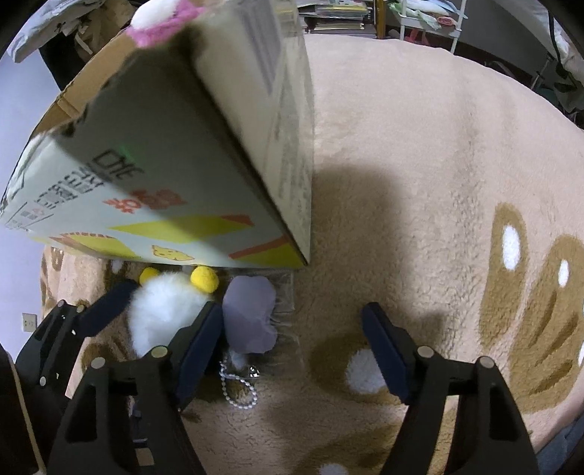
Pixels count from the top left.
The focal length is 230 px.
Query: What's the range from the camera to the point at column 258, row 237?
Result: 2.8 inches
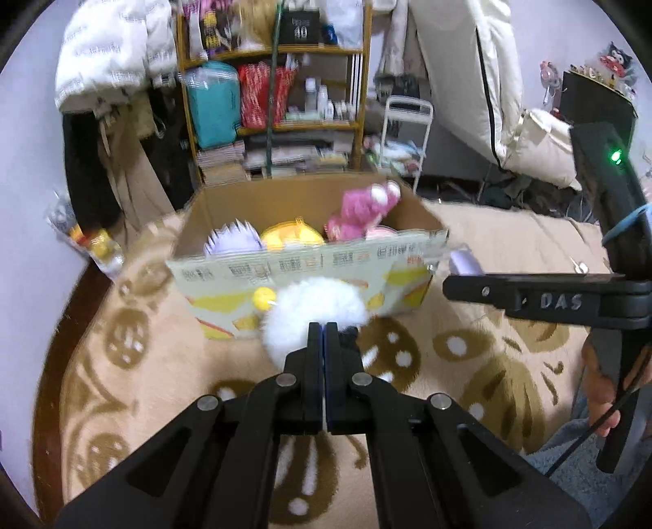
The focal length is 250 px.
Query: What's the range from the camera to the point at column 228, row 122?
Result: 29.9 inches
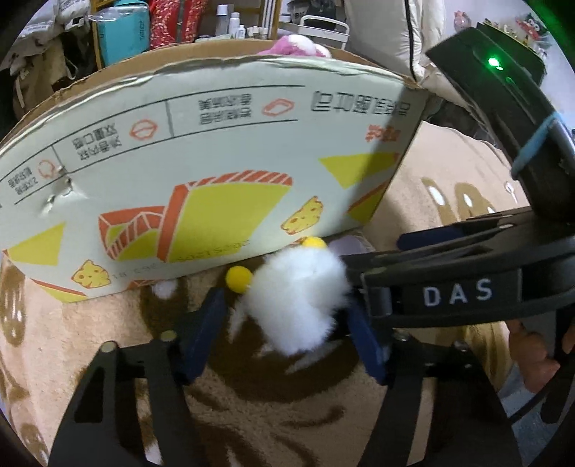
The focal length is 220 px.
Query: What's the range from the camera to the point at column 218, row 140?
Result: 2.6 inches
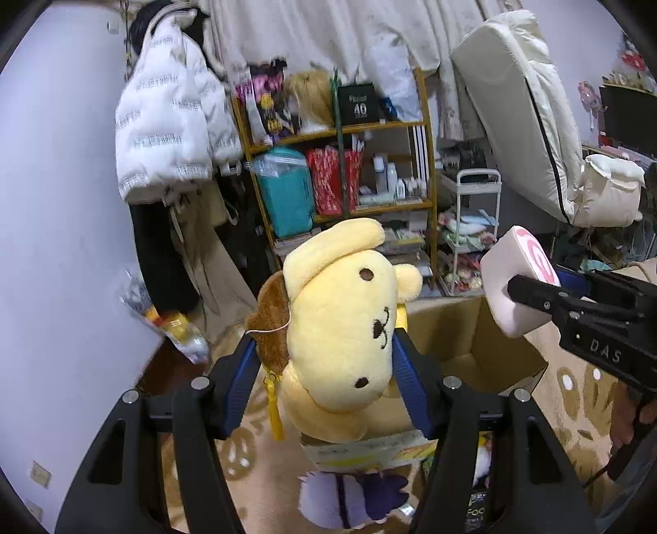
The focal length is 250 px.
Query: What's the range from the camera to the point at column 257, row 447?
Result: 10.7 inches
